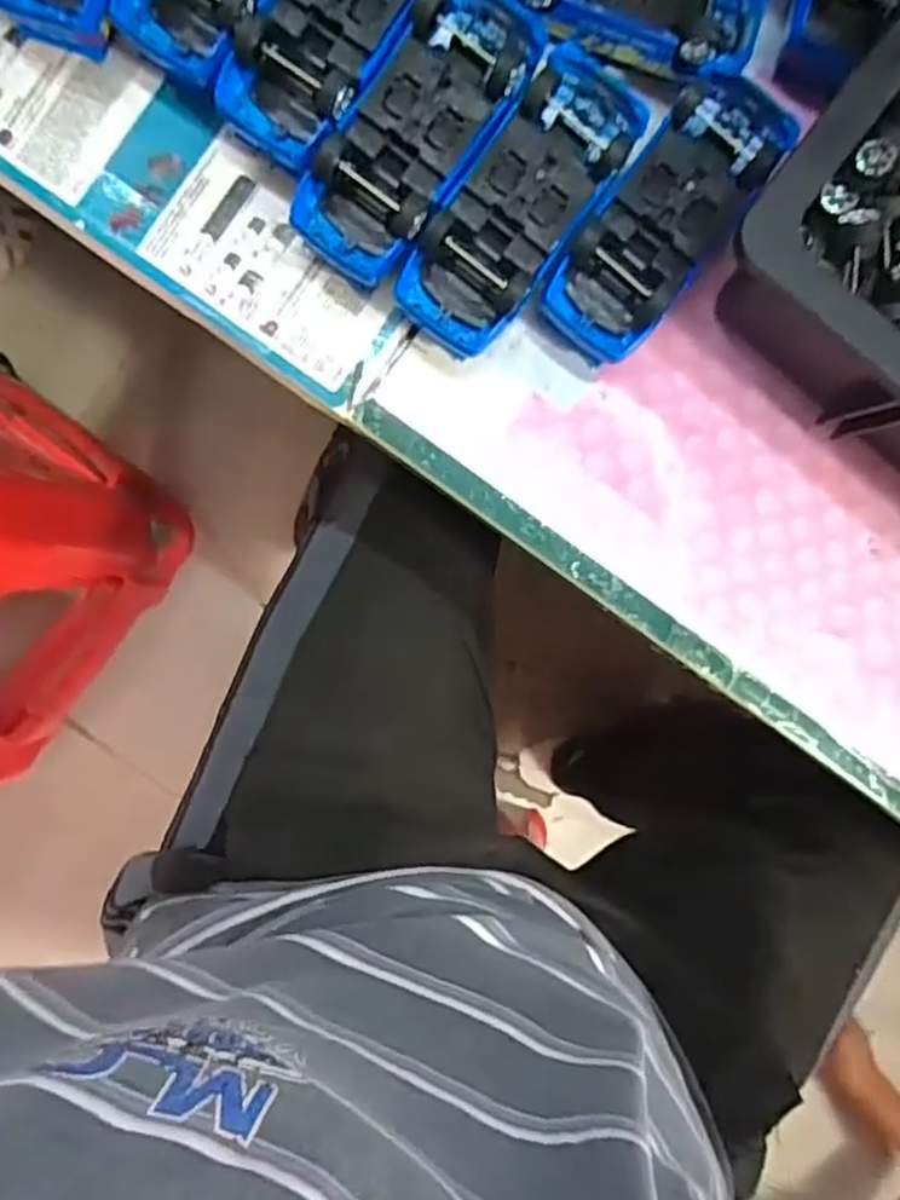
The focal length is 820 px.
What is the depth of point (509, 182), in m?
0.349
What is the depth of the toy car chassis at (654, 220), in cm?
37.5
